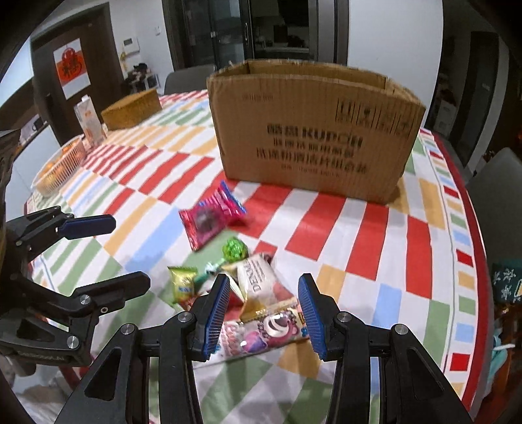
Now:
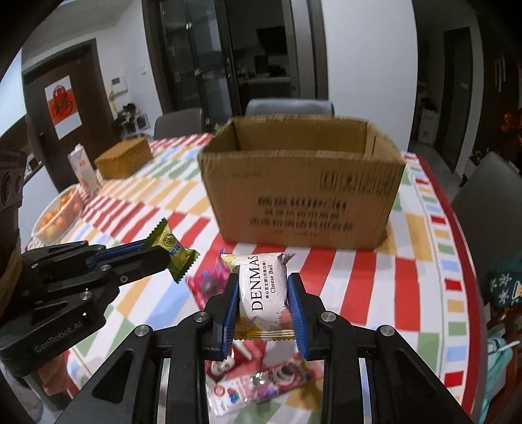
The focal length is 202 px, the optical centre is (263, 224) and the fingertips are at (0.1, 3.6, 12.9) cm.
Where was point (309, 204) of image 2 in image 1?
[322, 136]
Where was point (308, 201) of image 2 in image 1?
[322, 133]
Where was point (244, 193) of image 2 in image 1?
[254, 118]
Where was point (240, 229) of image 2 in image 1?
[246, 161]
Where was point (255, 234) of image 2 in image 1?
[261, 168]
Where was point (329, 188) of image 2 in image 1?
[345, 119]
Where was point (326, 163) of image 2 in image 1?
[343, 91]
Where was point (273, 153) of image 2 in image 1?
[288, 76]
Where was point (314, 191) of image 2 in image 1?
[329, 121]
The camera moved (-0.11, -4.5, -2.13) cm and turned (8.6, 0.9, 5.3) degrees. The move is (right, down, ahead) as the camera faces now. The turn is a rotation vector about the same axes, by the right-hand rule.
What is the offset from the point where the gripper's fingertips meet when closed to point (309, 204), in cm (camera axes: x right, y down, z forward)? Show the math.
In image 1: (322, 136)
Lens distortion: too large to triangulate
Depth by eye ≈ 22.4 cm
Right of the camera ≈ 5.1 cm
Down from the camera ≈ -2.4 cm
Offset = (right, down, depth) − fingertips = (5.1, -2.4, 22.4) − (0.1, 3.6, 12.9) = (5.0, -6.0, 9.5) cm
If I closed now, would that point be between the fingertips? no
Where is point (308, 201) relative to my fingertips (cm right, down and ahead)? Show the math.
In image 1: (322, 133)
Lens distortion: too large to triangulate
Depth by eye ≈ 22.1 cm
Right of the camera ≈ 5.0 cm
Down from the camera ≈ -2.7 cm
Offset = (right, down, depth) − fingertips = (5.0, -2.7, 22.1) − (0.1, 3.6, 12.9) = (4.9, -6.3, 9.2) cm
If I closed now, would that point be between the fingertips? no
